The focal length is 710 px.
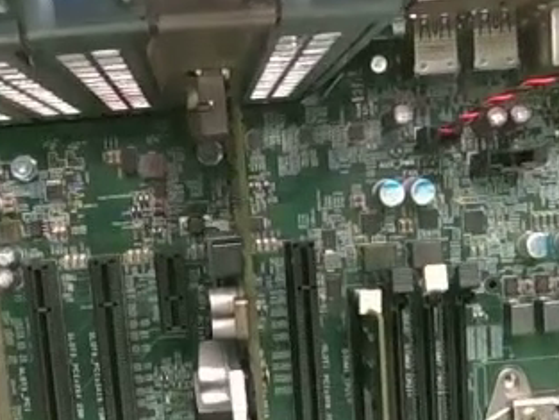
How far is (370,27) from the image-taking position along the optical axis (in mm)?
130

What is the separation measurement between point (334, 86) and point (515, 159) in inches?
2.34

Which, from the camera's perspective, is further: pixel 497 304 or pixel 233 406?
pixel 497 304

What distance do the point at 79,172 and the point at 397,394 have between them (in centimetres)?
12.5

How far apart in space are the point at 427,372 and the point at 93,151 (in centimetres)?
12.9

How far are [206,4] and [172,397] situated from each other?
0.473 feet

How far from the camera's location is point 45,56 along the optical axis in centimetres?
12.5

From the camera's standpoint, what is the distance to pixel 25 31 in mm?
113

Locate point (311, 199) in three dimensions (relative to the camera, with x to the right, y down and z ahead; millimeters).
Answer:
(10, -3, 227)

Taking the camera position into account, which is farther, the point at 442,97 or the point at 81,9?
the point at 442,97

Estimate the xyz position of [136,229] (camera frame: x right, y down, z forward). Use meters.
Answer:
(-0.045, 0.006, 0.221)

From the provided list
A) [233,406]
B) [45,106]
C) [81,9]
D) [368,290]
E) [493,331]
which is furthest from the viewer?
[493,331]

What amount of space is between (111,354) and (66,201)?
0.05 m

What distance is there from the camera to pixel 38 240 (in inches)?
8.57

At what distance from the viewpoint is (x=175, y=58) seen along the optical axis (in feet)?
0.45

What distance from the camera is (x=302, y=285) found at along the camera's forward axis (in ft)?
0.73

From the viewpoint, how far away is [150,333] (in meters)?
0.22

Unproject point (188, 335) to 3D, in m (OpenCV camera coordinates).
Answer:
(-0.029, 0.040, 0.223)

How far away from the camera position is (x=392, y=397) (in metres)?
0.23

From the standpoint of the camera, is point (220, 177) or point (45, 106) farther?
point (220, 177)

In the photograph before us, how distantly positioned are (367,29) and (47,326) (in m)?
0.14

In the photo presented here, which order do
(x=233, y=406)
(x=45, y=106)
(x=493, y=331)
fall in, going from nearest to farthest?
(x=233, y=406), (x=45, y=106), (x=493, y=331)

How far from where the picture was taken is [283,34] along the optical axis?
129 mm
